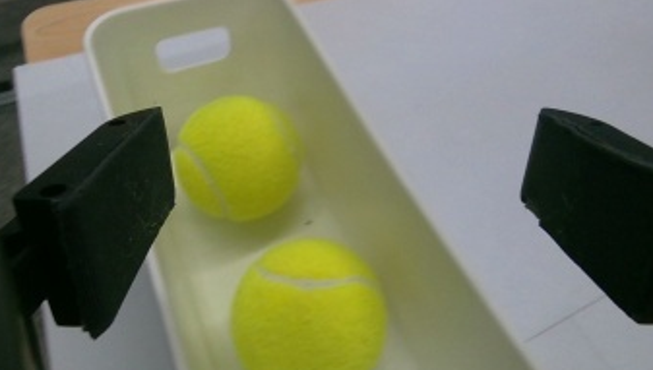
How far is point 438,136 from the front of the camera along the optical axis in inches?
11.47

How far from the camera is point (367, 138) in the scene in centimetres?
17.3

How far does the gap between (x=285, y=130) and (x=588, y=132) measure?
157 mm

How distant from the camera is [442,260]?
15.5cm

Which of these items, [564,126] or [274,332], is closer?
[564,126]

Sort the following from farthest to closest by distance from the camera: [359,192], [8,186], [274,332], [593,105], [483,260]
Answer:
[8,186], [593,105], [483,260], [359,192], [274,332]

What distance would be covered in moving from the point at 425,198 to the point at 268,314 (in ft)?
0.44

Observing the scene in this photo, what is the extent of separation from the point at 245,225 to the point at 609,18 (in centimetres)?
38.0

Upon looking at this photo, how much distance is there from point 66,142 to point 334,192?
0.593 ft

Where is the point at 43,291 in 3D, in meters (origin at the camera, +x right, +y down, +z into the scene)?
(-0.046, 0.017, 0.068)

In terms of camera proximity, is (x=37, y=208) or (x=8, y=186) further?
(x=8, y=186)

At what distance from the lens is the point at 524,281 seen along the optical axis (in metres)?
0.24

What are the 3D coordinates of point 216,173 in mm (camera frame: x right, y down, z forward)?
(-54, -6, 205)

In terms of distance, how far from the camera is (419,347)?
7.65 inches

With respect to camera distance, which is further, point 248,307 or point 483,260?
point 483,260

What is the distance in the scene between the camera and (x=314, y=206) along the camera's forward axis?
25.2 centimetres

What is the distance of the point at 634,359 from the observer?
0.22 metres

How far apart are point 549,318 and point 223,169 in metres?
0.19

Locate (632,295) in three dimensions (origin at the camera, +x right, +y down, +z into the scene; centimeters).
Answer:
(5.2, 1.9, 7.3)

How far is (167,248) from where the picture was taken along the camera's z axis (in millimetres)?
226

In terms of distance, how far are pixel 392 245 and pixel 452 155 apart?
119mm

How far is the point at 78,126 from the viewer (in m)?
0.28

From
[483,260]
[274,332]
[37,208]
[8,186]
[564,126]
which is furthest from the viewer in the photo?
[8,186]
